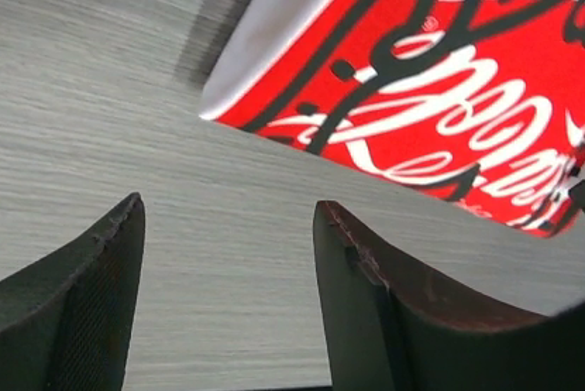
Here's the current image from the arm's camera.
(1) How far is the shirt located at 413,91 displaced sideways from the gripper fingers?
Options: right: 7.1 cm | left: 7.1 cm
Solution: right: 7.1 cm
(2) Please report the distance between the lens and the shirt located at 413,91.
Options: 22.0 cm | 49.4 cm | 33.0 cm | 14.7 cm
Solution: 22.0 cm
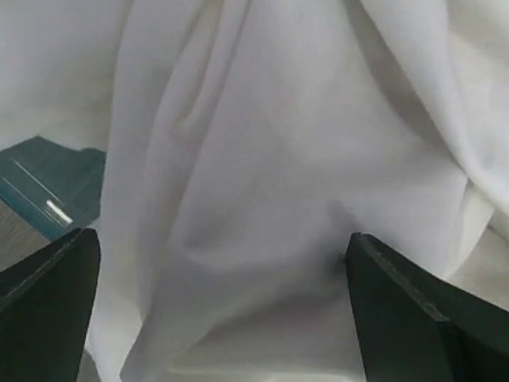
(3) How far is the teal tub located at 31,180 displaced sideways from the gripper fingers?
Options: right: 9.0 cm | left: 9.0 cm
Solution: left: 9.0 cm
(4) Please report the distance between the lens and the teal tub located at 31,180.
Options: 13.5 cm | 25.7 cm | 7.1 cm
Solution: 25.7 cm
